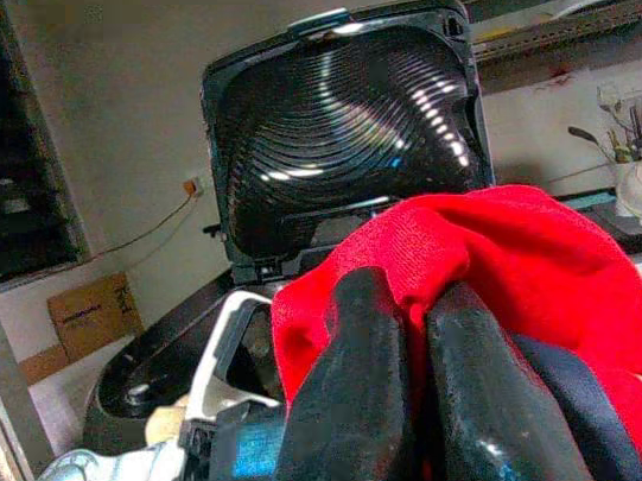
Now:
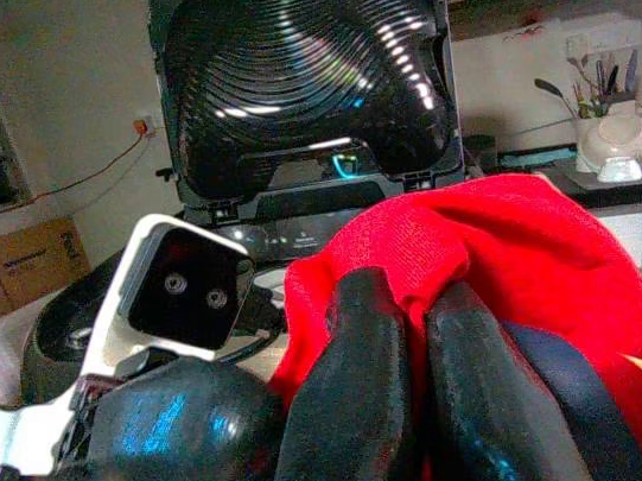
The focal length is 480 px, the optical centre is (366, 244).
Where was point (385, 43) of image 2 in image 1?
[419, 107]
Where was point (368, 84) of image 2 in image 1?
[405, 145]
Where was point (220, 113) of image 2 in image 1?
[265, 177]
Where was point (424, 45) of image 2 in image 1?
[456, 106]
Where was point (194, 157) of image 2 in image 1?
[241, 218]
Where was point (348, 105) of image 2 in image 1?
[386, 165]
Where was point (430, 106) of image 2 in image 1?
[464, 163]
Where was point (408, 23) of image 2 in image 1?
[441, 87]
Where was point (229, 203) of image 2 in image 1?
[274, 261]
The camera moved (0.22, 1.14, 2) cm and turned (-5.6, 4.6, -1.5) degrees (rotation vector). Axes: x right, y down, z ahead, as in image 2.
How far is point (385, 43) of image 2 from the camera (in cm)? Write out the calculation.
In image 1: (419, 107)
Lens distortion: small
Without the rotation = (419, 107) rotated by (5.6, -4.6, 1.5) degrees = (386, 57)
Parallax in y = 57 - 43 = 14 px
Pixels from centre = 57 - 244 = -187 px
Depth = (focal length × move down - pixels from centre × move ahead) / parallax = (480 × 1.14 - (-187) × 2) / 14 = (547.2 - (-374)) / 14 = 921.2 / 14 = 65.8 cm
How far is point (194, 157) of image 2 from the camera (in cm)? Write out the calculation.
In image 1: (241, 218)
Lens distortion: small
Without the rotation = (241, 218) rotated by (5.6, -4.6, 1.5) degrees = (199, 165)
Parallax in y = 165 - 157 = 8 px, too small to triangulate
Estimated depth ≈ 77.9 cm
